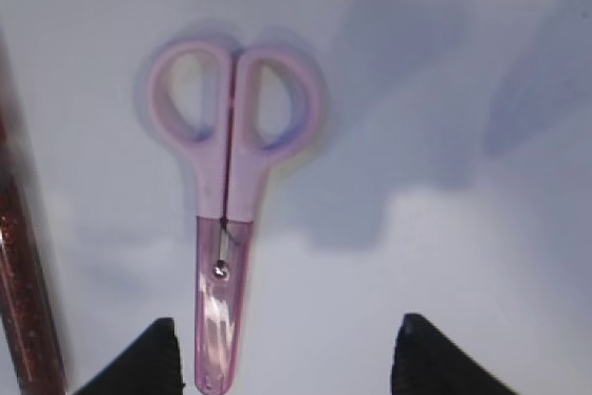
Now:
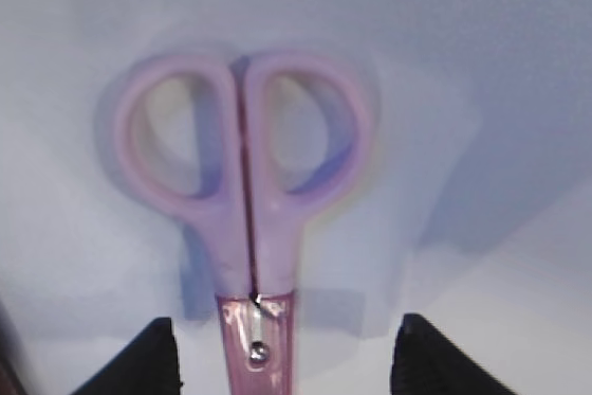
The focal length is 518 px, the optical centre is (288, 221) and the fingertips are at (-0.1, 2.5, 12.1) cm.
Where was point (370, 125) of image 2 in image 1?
[319, 105]
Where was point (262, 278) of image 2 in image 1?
[230, 206]
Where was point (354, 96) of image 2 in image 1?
[309, 80]
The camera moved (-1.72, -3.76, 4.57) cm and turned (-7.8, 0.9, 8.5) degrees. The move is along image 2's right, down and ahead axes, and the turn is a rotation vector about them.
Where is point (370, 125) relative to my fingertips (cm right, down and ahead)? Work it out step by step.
In image 1: (319, 105)
Lens distortion: small
Corrected for the turn = (319, 105) rotated by (7.8, -0.9, -8.5) degrees = (288, 26)
Shift in y = 26 - 125 = -99 px
Pixels from centre = 26 - 221 = -195 px
Depth = (focal length * move down - pixels from centre * move ahead) / shift = (518 * (-3.76) - (-195) * 4.57) / (-99) = (-1947.68 - (-891.15)) / (-99) = -1056.53 / (-99) = 10.7 cm
Right of the camera = (x - centre x) * depth / focal length = (370 - 288) * 10.7 / 518 = 1.7 cm
Down from the camera = (y - centre y) * depth / focal length = (125 - 221) * 10.7 / 518 = -2.0 cm
Offset = (right, down, depth) - fingertips = (1.7, -2.0, 10.7) - (-0.1, 2.5, 12.1) = (1.8, -4.5, -1.4) cm
Between the fingers? no
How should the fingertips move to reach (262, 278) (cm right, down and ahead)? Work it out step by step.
In image 1: (230, 206)
Lens distortion: small
Corrected for the turn = (230, 206) rotated by (7.8, -0.9, -8.5) degrees = (214, 144)
Shift in y = 144 - 278 = -134 px
Pixels from centre = 144 - 221 = -77 px
Depth = (focal length * move down - pixels from centre * move ahead) / shift = (518 * (-3.76) - (-77) * 4.57) / (-134) = (-1947.68 - (-351.89)) / (-134) = -1595.79 / (-134) = 11.9 cm
Right of the camera = (x - centre x) * depth / focal length = (262 - 288) * 11.9 / 518 = -0.6 cm
Down from the camera = (y - centre y) * depth / focal length = (278 - 221) * 11.9 / 518 = 1.3 cm
Offset = (right, down, depth) - fingertips = (-0.6, 1.3, 11.9) - (-0.1, 2.5, 12.1) = (-0.5, -1.2, -0.2) cm
Between the fingers? maybe
